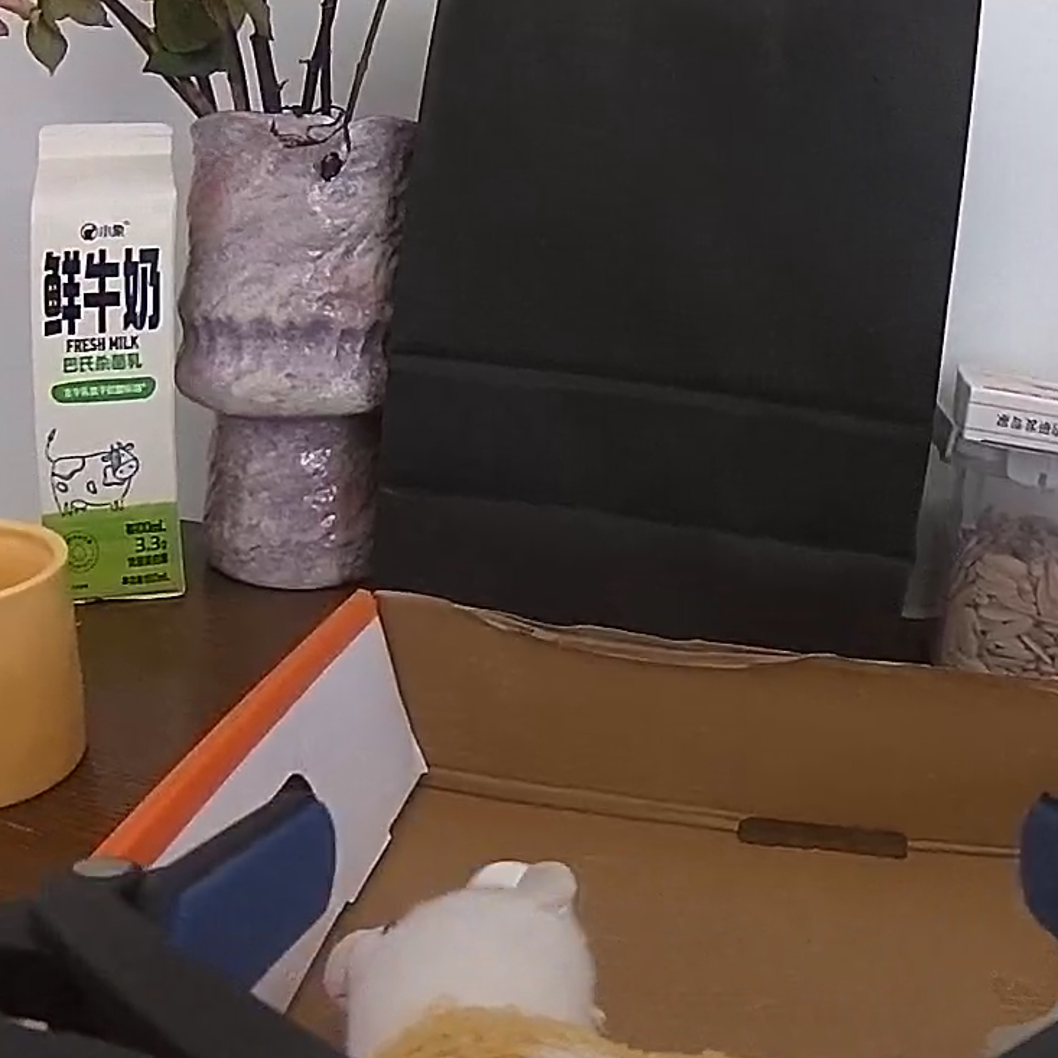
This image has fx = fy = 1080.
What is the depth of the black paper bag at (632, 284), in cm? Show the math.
Real size ≈ 24.7 cm
Endpoints: (403, 259), (942, 320)
Size in pixels = √((942 - 403)² + (320 - 259)²) = 542 px
Depth = focal length × real size / size in pixels = 1080 × 24.7 / 542 = 49.2 cm
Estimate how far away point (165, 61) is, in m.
0.45
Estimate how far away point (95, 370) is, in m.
0.45
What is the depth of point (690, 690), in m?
0.35
